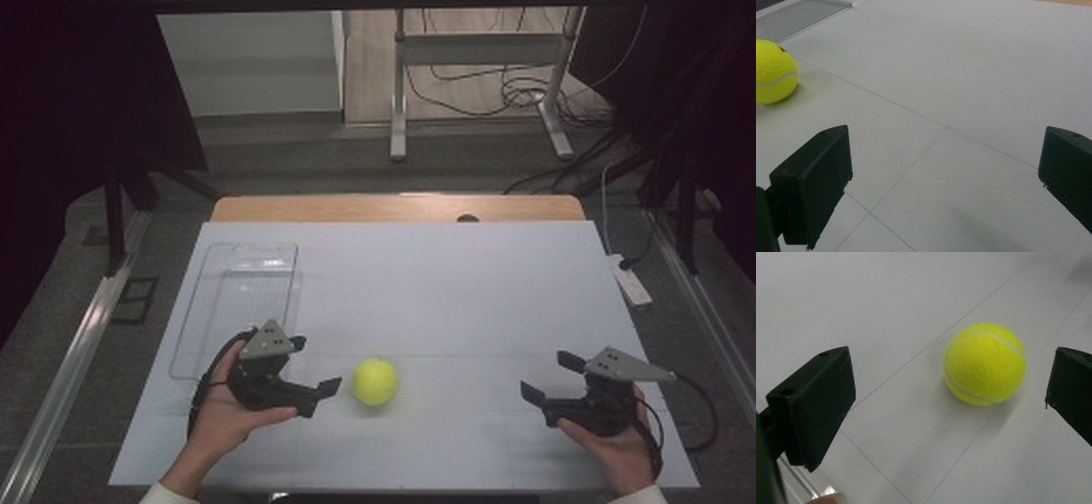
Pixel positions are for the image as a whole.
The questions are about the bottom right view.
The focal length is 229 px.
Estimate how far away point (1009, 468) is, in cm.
18.1
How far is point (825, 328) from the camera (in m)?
0.228
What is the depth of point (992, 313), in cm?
27.4
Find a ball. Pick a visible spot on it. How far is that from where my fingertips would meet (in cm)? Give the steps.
Where the fingertips would meet: at (946, 368), depth ≈ 10.8 cm
Ball: at (984, 363), depth ≈ 15.9 cm
Ahead = object depth - fingertip depth = 15.9 - 10.8 = 5.1 cm
Right of the fingertips ≈ 2.8 cm
Down from the fingertips ≈ -0.5 cm
Straight-line distance = √(ahead² + right² + down²) = √(5.1² + 2.8² + (-0.5)²) = 5.8 cm
